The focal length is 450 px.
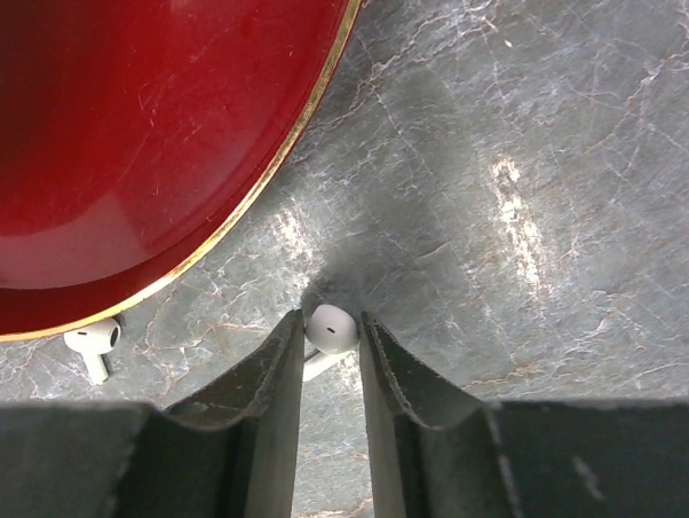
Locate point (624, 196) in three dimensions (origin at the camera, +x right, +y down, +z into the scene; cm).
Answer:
(8.0, -1.8, 12.9)

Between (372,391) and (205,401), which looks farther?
(372,391)

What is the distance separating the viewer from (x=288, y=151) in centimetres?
11.3

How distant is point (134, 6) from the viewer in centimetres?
13.4

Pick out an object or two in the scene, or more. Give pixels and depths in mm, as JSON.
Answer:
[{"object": "white earbud", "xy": [332, 327], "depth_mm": 147}]

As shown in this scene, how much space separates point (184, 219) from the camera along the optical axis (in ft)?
0.492

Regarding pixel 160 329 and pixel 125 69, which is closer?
pixel 125 69

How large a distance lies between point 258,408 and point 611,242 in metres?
0.114

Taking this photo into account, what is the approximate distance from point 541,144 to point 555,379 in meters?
0.076

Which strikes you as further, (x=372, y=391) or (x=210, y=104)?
(x=210, y=104)

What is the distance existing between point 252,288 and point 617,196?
0.387ft

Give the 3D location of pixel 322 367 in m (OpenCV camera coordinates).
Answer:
(-0.008, 0.038, 0.158)

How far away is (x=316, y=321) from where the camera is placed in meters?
0.150

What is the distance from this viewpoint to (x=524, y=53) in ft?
0.404

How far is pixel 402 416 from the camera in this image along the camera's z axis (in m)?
0.066

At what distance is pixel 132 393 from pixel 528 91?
0.588 feet

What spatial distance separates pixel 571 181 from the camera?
13.0 centimetres

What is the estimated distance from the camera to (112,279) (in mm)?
157
